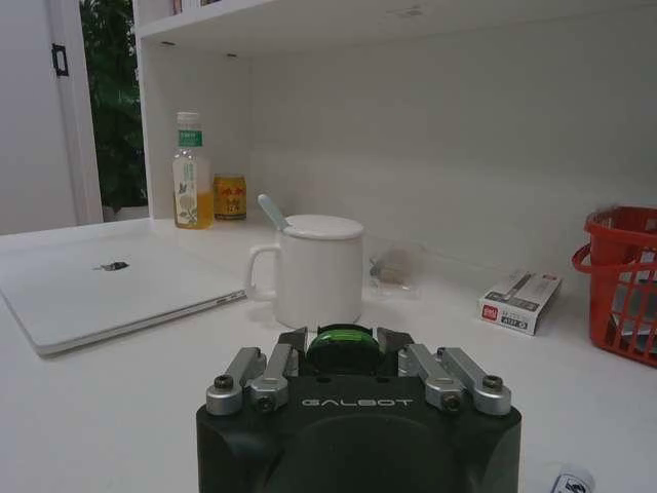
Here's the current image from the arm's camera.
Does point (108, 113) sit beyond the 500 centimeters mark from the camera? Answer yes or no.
no
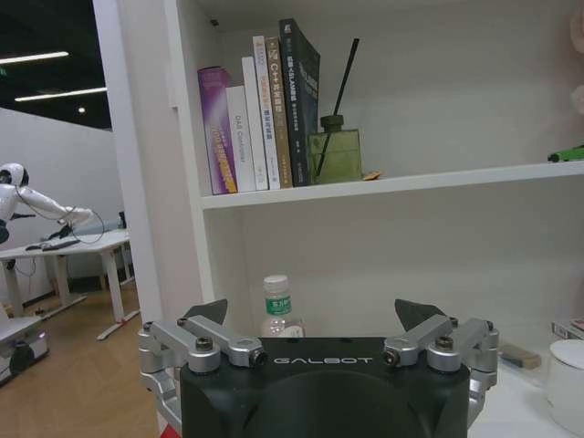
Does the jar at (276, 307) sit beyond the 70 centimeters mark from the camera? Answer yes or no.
no
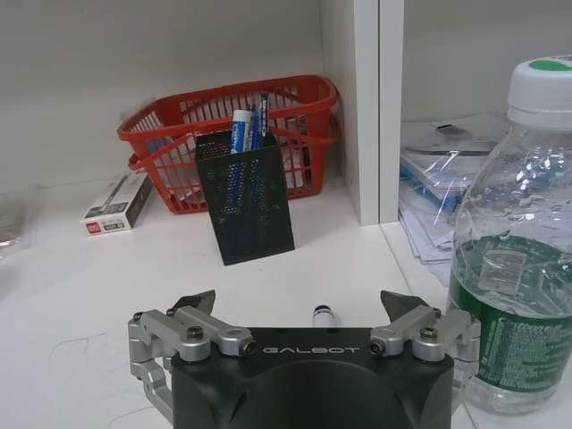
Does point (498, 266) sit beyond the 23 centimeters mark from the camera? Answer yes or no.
no
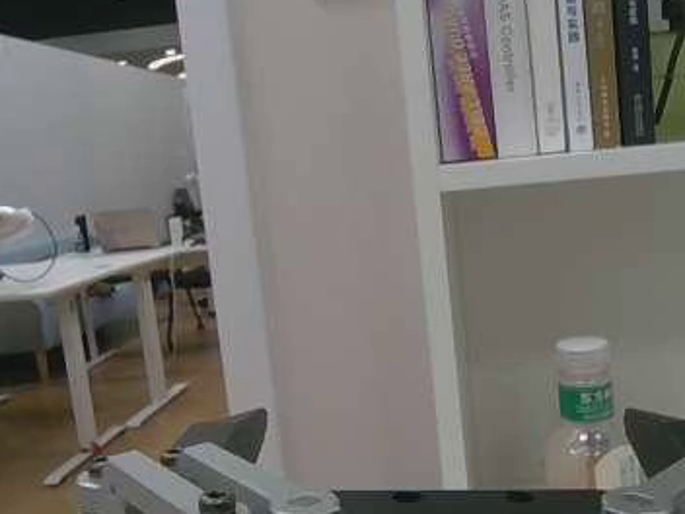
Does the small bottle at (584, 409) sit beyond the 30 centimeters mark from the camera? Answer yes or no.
yes
